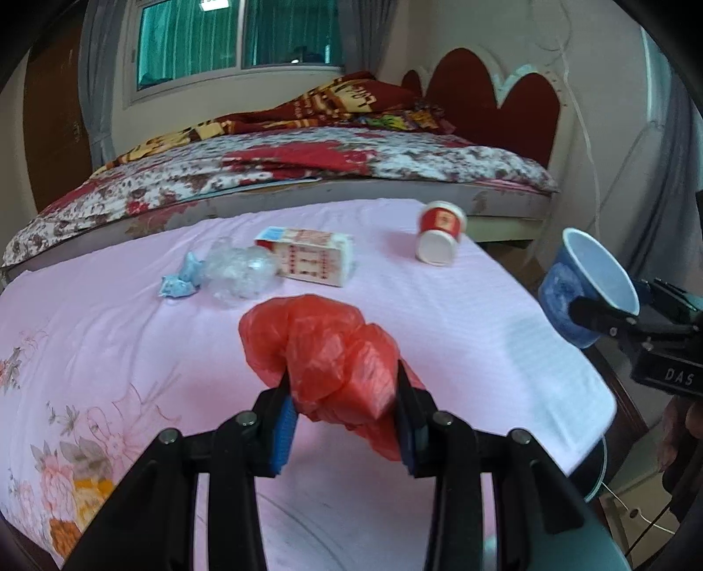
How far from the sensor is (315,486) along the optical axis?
5.90 inches

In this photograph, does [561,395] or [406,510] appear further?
[561,395]

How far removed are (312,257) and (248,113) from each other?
1431 mm

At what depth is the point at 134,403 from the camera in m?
0.177

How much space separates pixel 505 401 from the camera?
0.638ft

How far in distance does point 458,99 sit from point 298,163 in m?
1.213

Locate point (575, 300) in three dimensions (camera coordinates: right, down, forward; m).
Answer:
(0.142, 0.000, 0.120)

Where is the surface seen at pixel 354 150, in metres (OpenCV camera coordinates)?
(0.024, -0.348, 0.560)

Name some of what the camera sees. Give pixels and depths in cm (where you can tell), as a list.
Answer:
- clear plastic wad [242,272]
- milk carton [312,259]: 29.5 cm
- tipped red paper cup [440,233]: 31.4 cm
- pink tablecloth [440,316]: 27.4 cm
- crumpled blue mask [178,281]: 27.4 cm
- crumpled red plastic bag [325,347]: 9.5 cm

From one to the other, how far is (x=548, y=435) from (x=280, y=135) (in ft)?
3.459

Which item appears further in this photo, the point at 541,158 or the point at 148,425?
the point at 541,158

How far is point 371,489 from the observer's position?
0.148 m

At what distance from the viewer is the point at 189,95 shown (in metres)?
1.206

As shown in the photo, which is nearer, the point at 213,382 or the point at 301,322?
the point at 301,322

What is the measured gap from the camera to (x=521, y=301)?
296mm

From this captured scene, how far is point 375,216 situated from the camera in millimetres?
457

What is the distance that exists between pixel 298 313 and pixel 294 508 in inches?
5.30

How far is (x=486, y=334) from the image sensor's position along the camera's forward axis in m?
0.255
